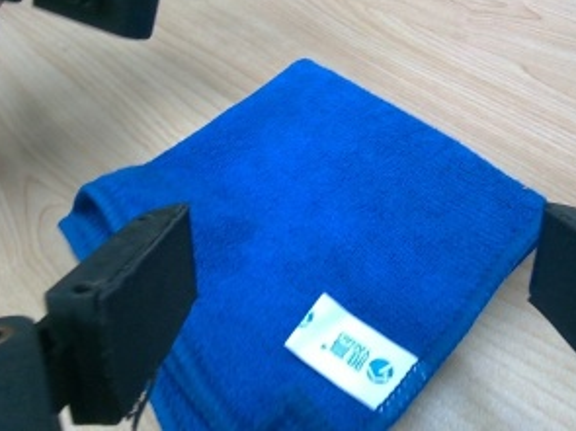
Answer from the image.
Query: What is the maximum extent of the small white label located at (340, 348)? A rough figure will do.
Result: 3 cm, roughly.
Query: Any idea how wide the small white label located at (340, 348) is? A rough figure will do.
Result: 2 cm or so.
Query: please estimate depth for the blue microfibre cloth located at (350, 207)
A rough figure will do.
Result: Somewhere near 17 cm.
